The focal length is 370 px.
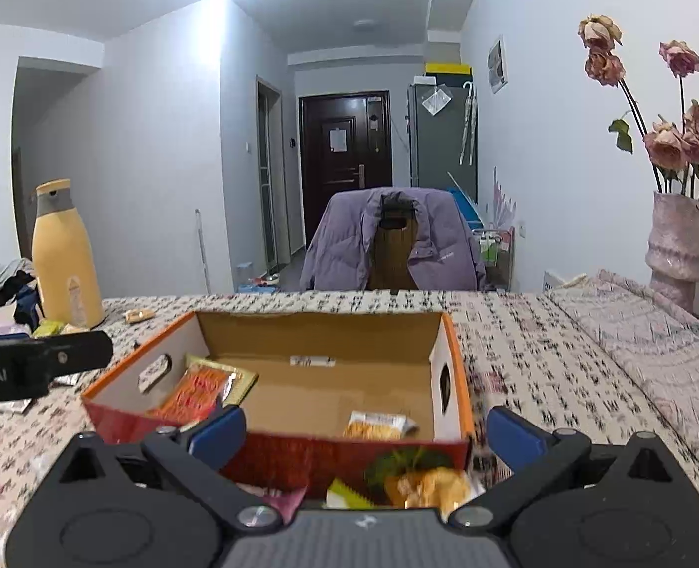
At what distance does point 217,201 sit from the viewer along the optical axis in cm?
272.4

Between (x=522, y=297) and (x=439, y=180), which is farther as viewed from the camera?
(x=439, y=180)

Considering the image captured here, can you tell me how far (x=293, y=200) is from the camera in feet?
14.927

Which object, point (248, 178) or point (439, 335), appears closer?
point (439, 335)

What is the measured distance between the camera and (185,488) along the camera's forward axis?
2.36 inches

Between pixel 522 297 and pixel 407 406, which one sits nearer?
pixel 407 406

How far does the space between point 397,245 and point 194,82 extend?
7.873 feet

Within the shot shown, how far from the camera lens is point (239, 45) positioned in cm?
270.5

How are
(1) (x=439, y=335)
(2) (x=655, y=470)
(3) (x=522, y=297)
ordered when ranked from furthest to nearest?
(3) (x=522, y=297)
(1) (x=439, y=335)
(2) (x=655, y=470)

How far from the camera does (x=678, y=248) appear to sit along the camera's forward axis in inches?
17.41

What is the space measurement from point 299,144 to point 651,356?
189.10 inches

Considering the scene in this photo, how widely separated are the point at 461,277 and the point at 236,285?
2186 mm

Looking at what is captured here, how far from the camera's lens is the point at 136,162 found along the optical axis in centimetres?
267.5

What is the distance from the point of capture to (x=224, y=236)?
110.07 inches

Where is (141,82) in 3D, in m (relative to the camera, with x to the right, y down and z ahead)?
(-1.797, -1.789, 2.479)

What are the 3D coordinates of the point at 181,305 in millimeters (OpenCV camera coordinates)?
(-352, 39, 717)

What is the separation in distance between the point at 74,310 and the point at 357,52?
14.762 ft

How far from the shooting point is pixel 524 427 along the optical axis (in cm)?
9.8

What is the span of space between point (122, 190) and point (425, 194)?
279.6 cm

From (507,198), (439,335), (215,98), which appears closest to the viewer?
(439,335)

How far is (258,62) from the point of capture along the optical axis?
10.458 feet

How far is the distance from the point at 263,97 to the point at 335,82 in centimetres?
118.5

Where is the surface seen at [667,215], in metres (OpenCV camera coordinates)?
(0.544, -0.138, 0.455)
